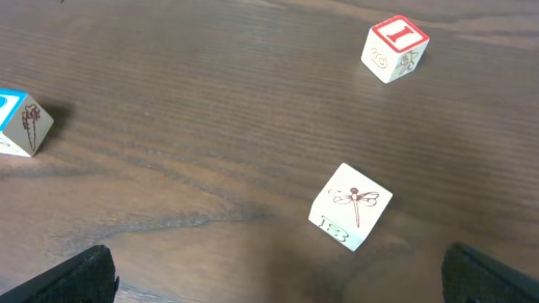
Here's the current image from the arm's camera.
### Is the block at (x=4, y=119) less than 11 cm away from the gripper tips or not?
no

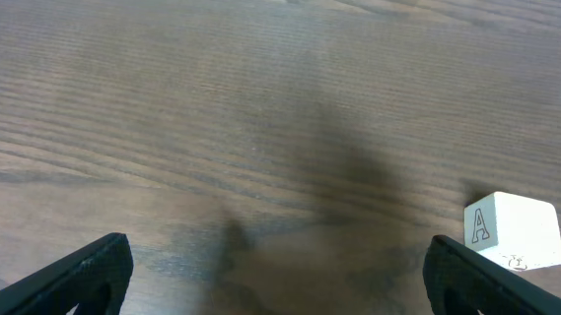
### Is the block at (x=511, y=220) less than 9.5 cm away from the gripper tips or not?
no

